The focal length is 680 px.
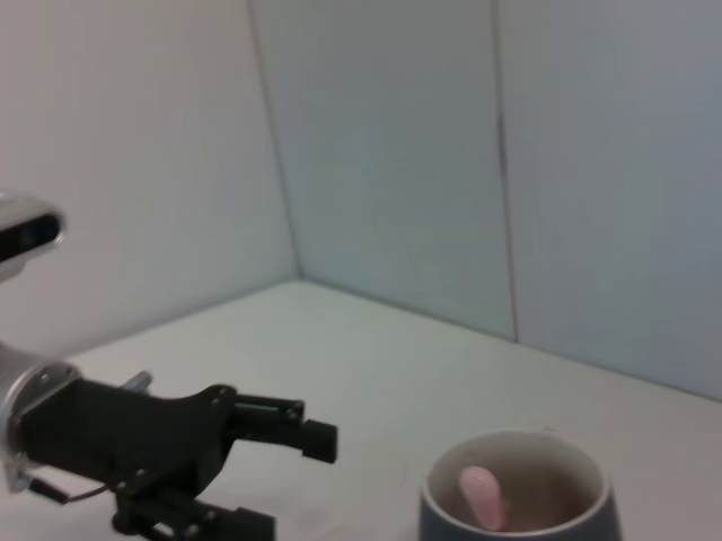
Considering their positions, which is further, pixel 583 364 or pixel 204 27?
pixel 204 27

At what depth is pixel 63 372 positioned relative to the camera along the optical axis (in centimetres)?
34.1

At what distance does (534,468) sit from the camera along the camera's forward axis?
319 mm

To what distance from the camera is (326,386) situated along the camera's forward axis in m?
0.600

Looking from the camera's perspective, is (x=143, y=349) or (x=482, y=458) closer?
(x=482, y=458)

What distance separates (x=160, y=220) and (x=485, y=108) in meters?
0.428

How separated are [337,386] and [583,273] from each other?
227mm

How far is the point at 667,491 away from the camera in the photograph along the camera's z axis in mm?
402

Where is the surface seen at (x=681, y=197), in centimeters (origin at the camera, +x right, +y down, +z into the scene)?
(21.0, -5.0, 46.3)

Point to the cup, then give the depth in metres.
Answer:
[522,503], 0.320 metres

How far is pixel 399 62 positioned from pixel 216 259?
1.212 ft

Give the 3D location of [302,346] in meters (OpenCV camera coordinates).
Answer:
(-0.067, 0.076, 0.696)

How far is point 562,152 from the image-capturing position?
0.526m

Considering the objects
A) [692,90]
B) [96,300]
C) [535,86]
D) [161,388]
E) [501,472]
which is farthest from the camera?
[96,300]

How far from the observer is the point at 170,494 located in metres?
0.289

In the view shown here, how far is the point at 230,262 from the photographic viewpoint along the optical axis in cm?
88.3

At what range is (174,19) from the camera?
778 millimetres

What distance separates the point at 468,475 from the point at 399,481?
14.8cm
